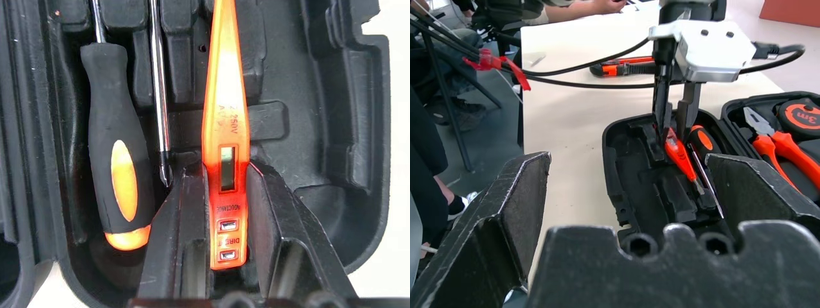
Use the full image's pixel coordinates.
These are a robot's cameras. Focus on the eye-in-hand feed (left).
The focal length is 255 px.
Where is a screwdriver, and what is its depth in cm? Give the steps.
Location: (118, 167)
Opposite edges: (88, 128), (139, 121)
Size in pixels = √((139 − 88)² + (128 − 121)²) = 51 px
Physical size ≈ 1.9 cm
Distance from the camera = focal length × physical size / size in pixels = 255 × 1.9 / 51 = 9.5 cm
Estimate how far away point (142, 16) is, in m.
0.10
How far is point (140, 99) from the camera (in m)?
0.10
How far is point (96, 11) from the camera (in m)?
0.10
